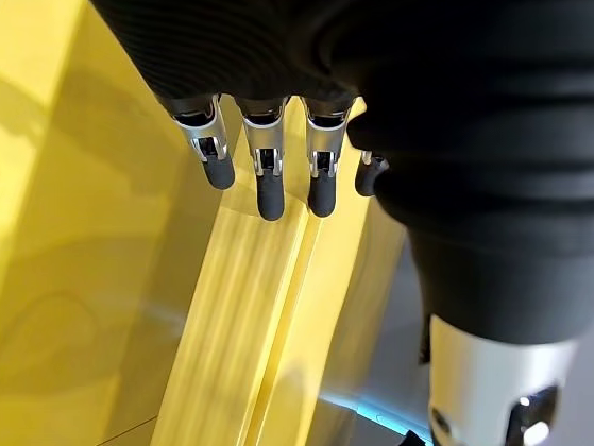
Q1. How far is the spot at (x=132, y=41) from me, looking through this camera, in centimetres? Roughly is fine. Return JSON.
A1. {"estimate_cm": 7}

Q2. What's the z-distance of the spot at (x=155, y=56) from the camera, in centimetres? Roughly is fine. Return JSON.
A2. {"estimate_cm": 8}

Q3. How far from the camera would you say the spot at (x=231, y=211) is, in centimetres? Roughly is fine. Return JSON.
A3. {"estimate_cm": 16}

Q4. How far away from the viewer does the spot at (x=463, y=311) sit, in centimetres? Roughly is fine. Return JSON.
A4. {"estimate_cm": 6}

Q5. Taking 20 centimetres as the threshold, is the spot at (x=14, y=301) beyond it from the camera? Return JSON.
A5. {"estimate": true}

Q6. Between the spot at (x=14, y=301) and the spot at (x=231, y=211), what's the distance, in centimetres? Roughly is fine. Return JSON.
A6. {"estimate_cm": 25}

